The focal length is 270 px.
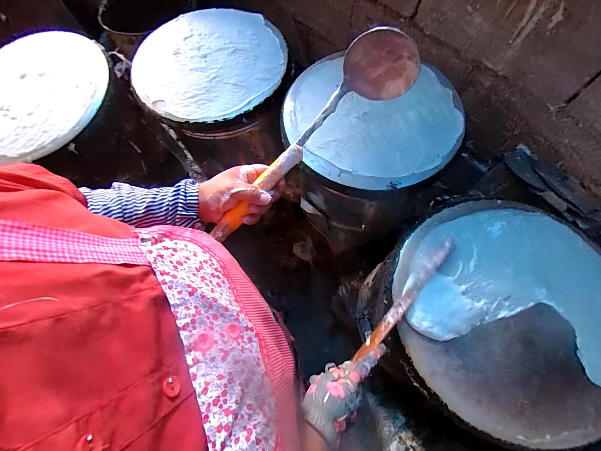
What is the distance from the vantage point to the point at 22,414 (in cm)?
12.0

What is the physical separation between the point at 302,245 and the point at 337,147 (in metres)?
0.859

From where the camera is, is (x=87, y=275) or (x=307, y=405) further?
(x=307, y=405)

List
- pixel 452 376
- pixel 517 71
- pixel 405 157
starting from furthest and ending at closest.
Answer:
pixel 517 71 > pixel 405 157 > pixel 452 376

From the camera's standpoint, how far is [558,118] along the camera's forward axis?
586 millimetres

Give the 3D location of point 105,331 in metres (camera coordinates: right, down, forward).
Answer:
(-0.120, 0.065, 0.165)

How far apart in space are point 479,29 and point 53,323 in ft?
2.812

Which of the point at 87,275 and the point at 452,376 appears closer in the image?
the point at 87,275

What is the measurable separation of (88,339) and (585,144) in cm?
89.3

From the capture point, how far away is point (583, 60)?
0.500 m

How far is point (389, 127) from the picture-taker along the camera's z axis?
1.820 ft

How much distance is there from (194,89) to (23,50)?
0.495 metres

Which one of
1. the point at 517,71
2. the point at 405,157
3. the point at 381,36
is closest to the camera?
the point at 381,36

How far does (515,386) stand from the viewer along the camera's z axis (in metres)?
0.406

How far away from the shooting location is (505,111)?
669mm

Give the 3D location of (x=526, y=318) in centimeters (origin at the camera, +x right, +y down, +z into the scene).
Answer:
(35.4, 14.6, 42.2)

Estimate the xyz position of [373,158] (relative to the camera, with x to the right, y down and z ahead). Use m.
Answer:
(0.145, -0.134, 0.536)

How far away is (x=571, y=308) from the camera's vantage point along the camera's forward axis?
0.417 meters

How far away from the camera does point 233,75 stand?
2.036ft

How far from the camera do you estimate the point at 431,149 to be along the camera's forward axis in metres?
0.538

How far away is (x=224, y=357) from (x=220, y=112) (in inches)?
21.45

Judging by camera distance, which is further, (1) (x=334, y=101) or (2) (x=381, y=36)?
(1) (x=334, y=101)

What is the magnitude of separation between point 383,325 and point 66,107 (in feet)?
2.689
